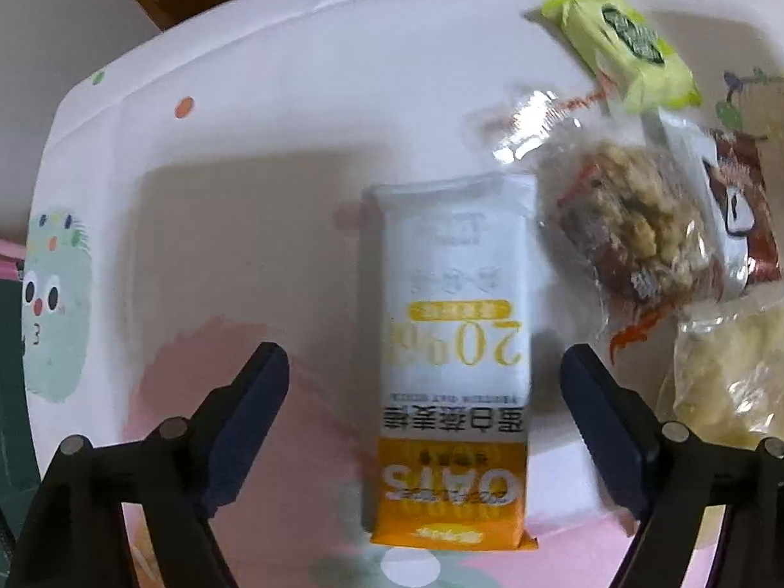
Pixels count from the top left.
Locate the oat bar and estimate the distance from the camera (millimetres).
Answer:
(x=454, y=360), 105 millimetres
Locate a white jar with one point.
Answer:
I don't see a white jar.
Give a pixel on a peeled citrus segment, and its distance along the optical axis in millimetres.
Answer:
I'd need a view that shows the peeled citrus segment, and this one doesn't.
